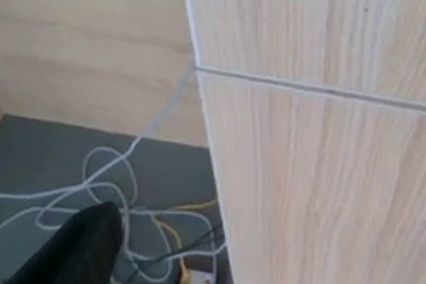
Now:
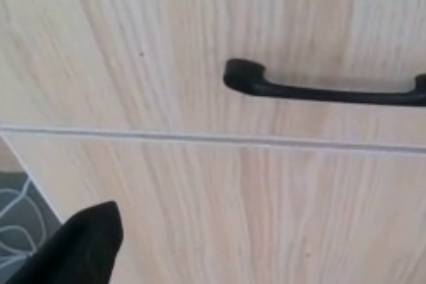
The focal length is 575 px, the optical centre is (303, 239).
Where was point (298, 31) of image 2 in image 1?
out of view
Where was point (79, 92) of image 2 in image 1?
[290, 41]
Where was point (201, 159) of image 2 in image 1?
[377, 123]
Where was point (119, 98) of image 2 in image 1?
[325, 52]
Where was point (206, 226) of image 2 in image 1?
[352, 193]
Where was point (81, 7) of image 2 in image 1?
out of view
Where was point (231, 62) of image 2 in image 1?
out of view
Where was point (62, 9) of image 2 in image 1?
out of view
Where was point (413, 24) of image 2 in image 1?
out of view
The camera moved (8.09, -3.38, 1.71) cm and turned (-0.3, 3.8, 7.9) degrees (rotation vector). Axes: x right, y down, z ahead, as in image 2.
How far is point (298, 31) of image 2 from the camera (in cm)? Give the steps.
Same point in image 1: out of view, so can't triangulate
Depth by eye ≈ 28.4 cm
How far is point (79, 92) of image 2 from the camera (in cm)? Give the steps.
Same point in image 1: (290, 41)
Lens distortion: small
With the camera's turn undone = (290, 41) rotated by (0.3, -3.8, -7.9) degrees = (224, 43)
Parallax in x = 224 - 79 = 145 px
Pixels from centre = 224 - 303 = -79 px
Depth = (focal length · move right - pixels from centre · move ahead) / parallax = (575 · 8.09 - (-79) · 1.71) / 145 = (4651.75 - (-135.09)) / 145 = 4786.84 / 145 = 33.0 cm
